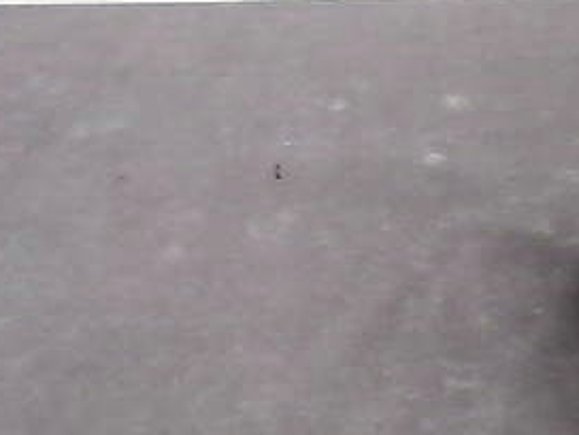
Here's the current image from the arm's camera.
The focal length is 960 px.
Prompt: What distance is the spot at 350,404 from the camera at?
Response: 317 millimeters

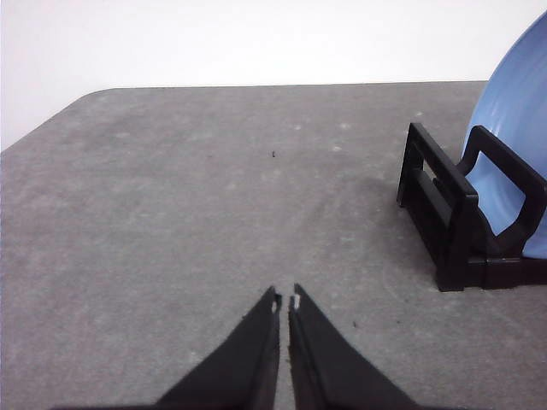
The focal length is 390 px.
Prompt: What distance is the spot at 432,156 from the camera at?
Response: 287 millimeters

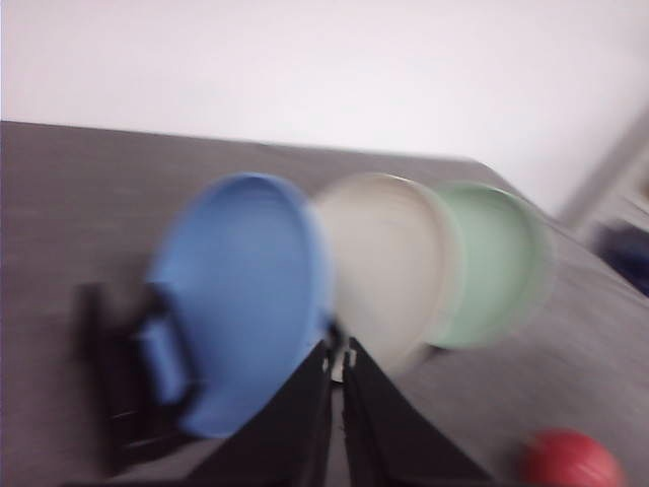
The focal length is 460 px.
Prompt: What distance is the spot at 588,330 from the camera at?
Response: 720 millimeters

